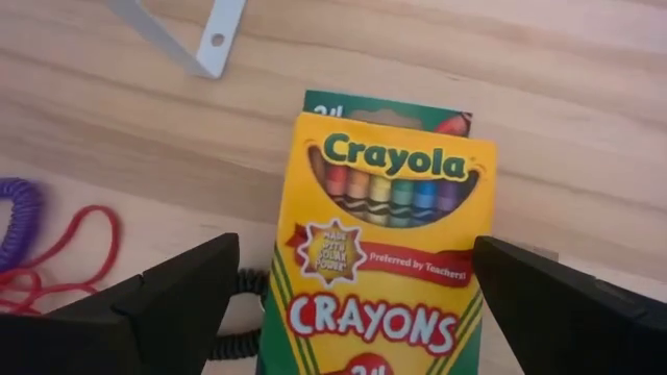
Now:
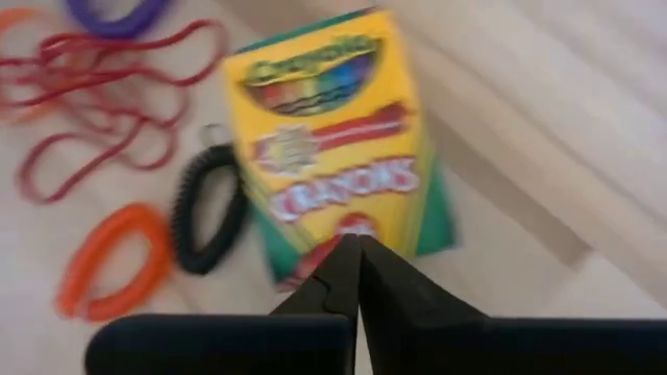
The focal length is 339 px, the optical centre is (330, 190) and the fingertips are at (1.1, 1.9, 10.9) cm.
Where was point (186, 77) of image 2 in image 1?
[90, 277]
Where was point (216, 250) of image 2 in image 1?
out of view
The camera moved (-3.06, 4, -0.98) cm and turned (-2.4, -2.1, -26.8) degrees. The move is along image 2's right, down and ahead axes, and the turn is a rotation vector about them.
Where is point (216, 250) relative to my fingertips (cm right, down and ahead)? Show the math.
Same point in image 1: out of view, so can't triangulate
Depth ≈ 15.4 cm
Right of the camera = (x − centre x) × depth ÷ focal length = (216 − 330) × 15.4 ÷ 339 = -5.2 cm
Down from the camera = (y − centre y) × depth ÷ focal length = (250 − 190) × 15.4 ÷ 339 = 2.7 cm
Offset = (right, down, depth) − fingertips = (-5.2, 2.7, 15.4) − (1.1, 1.9, 10.9) = (-6.3, 0.8, 4.5) cm
Would the fingertips close on that exact spot? no
